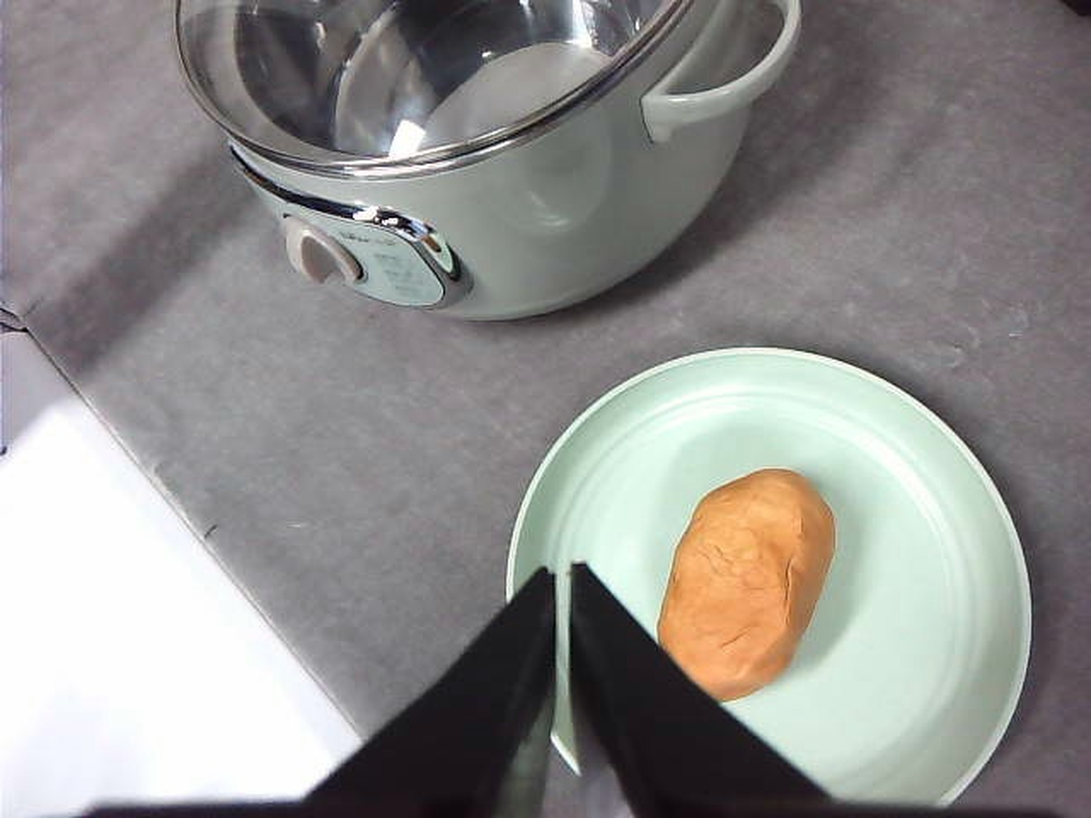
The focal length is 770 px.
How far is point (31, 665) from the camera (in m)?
0.40
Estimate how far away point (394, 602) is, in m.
0.37
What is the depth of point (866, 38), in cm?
40.9
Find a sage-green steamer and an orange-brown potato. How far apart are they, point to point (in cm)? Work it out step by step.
Sage-green steamer: at (512, 186), depth ~ 28.8 cm
Orange-brown potato: at (745, 578), depth ~ 27.6 cm
Difference across the image ~ 16.7 cm
Depth difference = 28.8 - 27.6 = 1.2 cm
Total distance = sqrt(difference across the image**2 + depth difference**2) = sqrt(16.7**2 + 1.2**2) = 16.7 cm
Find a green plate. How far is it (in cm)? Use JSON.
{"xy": [921, 459], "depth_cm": 31.6}
